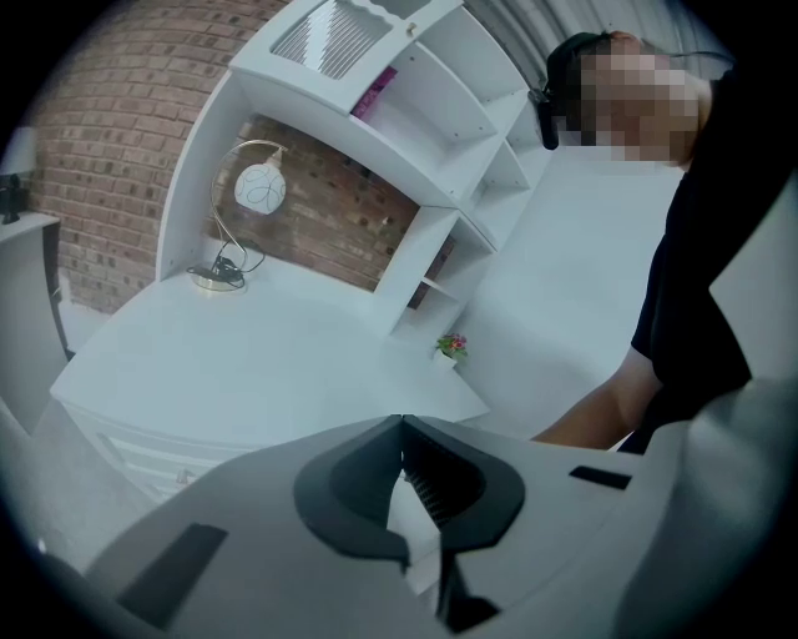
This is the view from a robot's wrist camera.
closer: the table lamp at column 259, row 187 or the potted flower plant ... the table lamp
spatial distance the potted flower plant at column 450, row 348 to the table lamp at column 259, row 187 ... 75.4 cm
